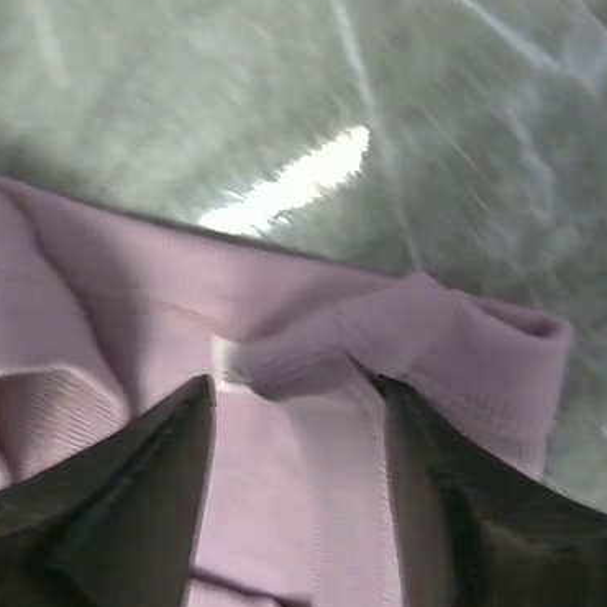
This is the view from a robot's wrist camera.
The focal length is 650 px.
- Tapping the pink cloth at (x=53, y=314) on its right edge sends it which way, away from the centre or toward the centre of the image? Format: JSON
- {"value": "away from the centre"}
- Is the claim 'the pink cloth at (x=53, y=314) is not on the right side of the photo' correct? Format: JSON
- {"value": "yes"}
